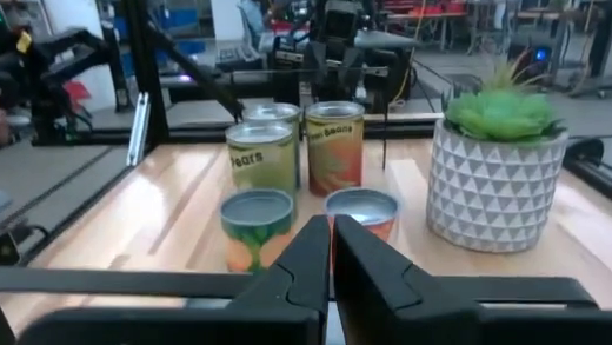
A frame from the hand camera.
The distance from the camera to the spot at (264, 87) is 122.6 centimetres.
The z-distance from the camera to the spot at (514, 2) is 415.3 centimetres.
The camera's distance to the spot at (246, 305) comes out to 6.0 centimetres.
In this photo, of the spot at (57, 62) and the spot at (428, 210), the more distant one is the spot at (57, 62).
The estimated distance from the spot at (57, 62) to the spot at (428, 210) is 82.4 centimetres.
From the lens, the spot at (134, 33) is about 77.6 centimetres away.
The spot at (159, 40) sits 78.9 centimetres from the camera.
